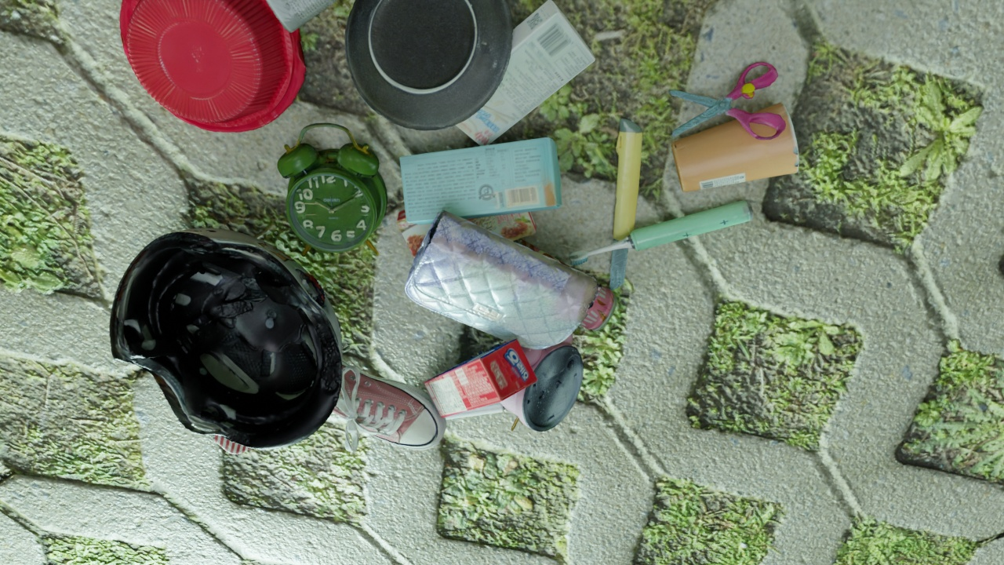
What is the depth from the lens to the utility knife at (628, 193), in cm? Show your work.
Edge pixels: (630, 120), (621, 284)
Real size across the line of sight ~ 19.6 cm
Size in pixels = sqrt((630 - 621)**2 + (284 - 120)**2) = 164 px
Focal length ~ 720 px
Depth = focal length * real size / size in pixels = 720 * 19.6 / 164 = 86.0 cm
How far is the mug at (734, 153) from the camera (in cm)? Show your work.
Edge pixels: (675, 165), (795, 137)
Real size across the line of sight ~ 13.7 cm
Size in pixels = sqrt((795 - 675)**2 + (165 - 137)**2) = 123 px
Depth = focal length * real size / size in pixels = 720 * 13.7 / 123 = 80.2 cm
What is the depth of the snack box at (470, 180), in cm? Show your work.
Edge pixels: (403, 192), (560, 172)
Real size across the line of sight ~ 17.6 cm
Size in pixels = sqrt((560 - 403)**2 + (192 - 172)**2) = 158 px
Depth = focal length * real size / size in pixels = 720 * 17.6 / 158 = 80.2 cm
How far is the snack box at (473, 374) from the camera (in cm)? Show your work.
Edge pixels: (434, 405), (527, 359)
Real size across the line of sight ~ 12.8 cm
Size in pixels = sqrt((527 - 434)**2 + (405 - 359)**2) = 104 px
Depth = focal length * real size / size in pixels = 720 * 12.8 / 104 = 88.6 cm
